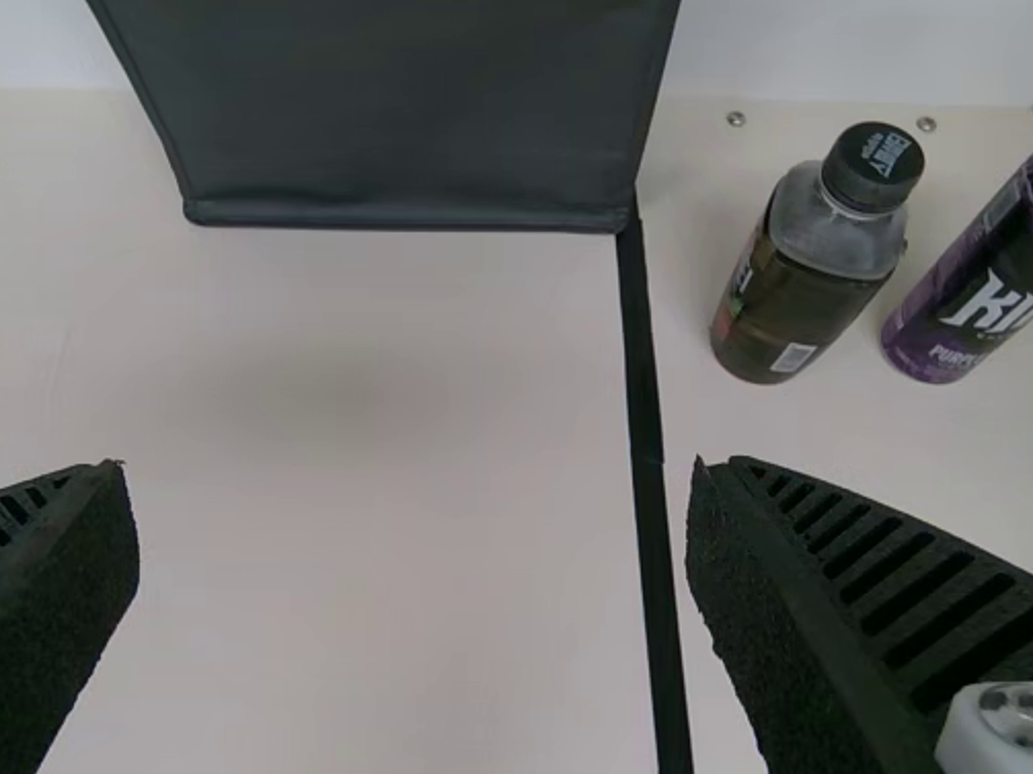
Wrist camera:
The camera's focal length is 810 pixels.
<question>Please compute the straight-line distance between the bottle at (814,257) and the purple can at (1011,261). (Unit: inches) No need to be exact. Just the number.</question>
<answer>4</answer>
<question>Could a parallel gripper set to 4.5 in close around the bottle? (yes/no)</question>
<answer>Yes</answer>
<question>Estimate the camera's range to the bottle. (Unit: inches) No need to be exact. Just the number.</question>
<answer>15</answer>
